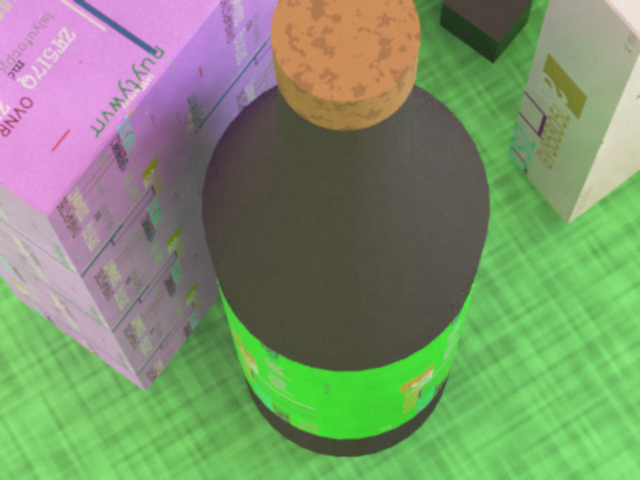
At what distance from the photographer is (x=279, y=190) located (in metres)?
0.42

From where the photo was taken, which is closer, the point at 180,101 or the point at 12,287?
the point at 180,101

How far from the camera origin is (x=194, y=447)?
0.63 m

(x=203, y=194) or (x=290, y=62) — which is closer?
(x=290, y=62)

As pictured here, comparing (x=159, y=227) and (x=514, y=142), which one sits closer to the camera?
(x=159, y=227)

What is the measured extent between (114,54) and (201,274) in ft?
0.57

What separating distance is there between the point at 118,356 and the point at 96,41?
0.18 metres

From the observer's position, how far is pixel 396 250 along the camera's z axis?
16.78 inches

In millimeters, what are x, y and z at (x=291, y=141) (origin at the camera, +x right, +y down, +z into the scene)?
(-6, -22, 388)

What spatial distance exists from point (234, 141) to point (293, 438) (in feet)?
0.65

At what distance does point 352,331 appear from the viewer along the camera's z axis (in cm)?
44.7

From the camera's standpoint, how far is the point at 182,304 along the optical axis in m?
0.60

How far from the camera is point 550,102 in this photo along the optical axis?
22.88 inches

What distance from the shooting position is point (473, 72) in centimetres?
67.0

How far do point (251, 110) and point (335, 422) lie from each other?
143 mm

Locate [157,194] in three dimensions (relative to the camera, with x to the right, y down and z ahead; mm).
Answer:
(-46, -13, 497)

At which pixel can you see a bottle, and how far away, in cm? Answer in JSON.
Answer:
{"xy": [346, 229], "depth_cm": 41.6}

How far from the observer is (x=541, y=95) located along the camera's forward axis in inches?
23.00
